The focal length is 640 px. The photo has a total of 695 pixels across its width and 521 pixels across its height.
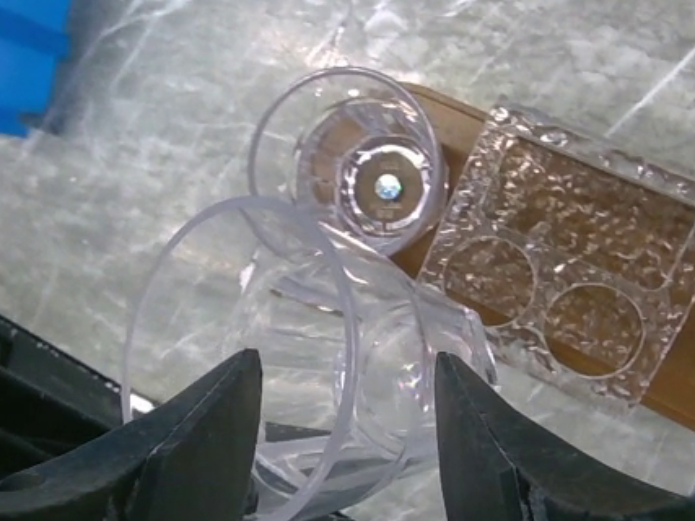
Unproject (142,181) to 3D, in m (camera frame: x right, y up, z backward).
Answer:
(-0.138, 0.053, -0.437)

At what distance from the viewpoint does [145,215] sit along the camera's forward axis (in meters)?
0.437

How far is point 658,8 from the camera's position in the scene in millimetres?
332

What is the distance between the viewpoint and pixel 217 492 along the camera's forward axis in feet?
0.347

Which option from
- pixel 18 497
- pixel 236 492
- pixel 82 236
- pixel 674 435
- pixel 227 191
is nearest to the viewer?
pixel 18 497

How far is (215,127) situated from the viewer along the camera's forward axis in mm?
418

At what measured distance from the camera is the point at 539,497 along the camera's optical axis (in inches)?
2.61

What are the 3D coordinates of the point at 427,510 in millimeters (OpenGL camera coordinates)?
(48, -151, -380)

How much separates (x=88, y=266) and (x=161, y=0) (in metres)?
0.186

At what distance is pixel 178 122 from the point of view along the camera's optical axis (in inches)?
16.80

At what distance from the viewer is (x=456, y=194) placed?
26.1cm

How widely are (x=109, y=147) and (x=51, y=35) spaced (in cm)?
8.1

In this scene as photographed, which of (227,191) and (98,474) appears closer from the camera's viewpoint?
(98,474)

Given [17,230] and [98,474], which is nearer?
[98,474]

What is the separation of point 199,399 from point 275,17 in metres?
0.341

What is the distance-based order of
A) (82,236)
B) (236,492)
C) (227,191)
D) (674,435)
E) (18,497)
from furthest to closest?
(82,236)
(227,191)
(674,435)
(236,492)
(18,497)

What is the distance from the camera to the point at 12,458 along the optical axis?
0.139 m

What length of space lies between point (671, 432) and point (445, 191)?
0.587ft

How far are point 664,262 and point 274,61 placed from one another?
0.870 ft

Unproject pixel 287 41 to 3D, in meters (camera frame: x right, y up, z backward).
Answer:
(-0.037, 0.134, -0.400)

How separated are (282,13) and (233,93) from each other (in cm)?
5.7

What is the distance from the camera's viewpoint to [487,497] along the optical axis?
0.078m

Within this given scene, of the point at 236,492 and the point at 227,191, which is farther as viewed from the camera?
the point at 227,191
